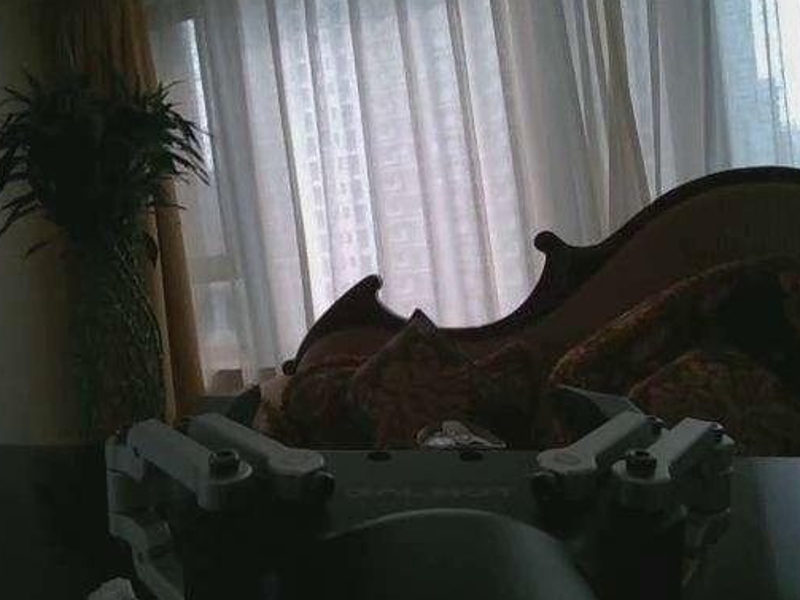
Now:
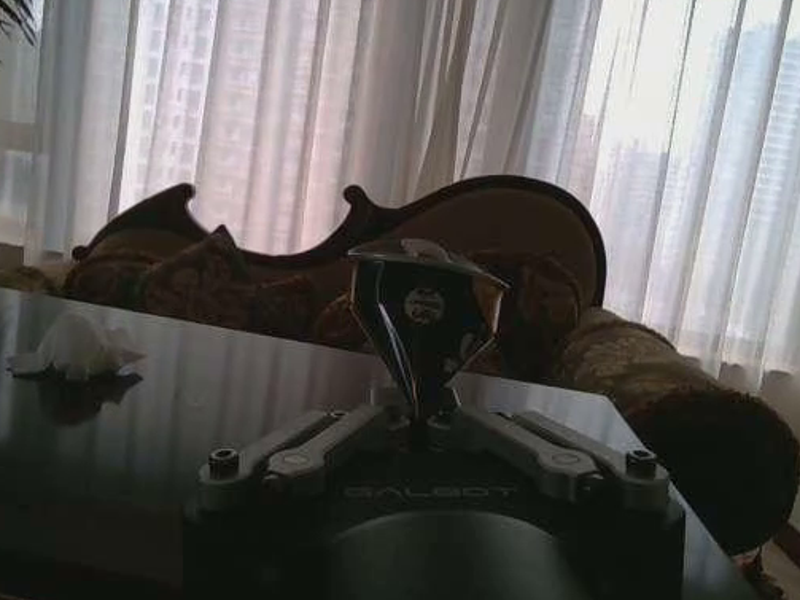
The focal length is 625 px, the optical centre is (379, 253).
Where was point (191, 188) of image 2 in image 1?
[377, 278]
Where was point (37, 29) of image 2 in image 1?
[209, 169]
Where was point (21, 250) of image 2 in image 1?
[240, 373]
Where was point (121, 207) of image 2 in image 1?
[316, 308]
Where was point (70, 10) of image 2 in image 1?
[233, 143]
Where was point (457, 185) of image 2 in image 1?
[660, 200]
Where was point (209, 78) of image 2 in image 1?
[366, 165]
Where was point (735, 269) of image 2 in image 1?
out of view
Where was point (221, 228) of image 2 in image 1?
[417, 312]
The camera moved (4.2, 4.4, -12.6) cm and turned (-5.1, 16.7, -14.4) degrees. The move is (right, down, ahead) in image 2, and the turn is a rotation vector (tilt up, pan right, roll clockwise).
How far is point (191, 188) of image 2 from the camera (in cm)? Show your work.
Match in image 1: (377, 278)
Lens distortion: small
Corrected for the turn = (377, 278) rotated by (5.1, -16.7, 14.4) degrees = (192, 197)
Disparity in y = 197 - 188 = 9 px, too small to triangulate
Depth ~ 201.5 cm
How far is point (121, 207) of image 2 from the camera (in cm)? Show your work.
Match in image 1: (316, 308)
Lens distortion: small
Corrected for the turn = (316, 308) rotated by (5.1, -16.7, 14.4) degrees = (117, 212)
Disparity in y = 212 - 207 = 5 px, too small to triangulate
Depth ~ 260.6 cm
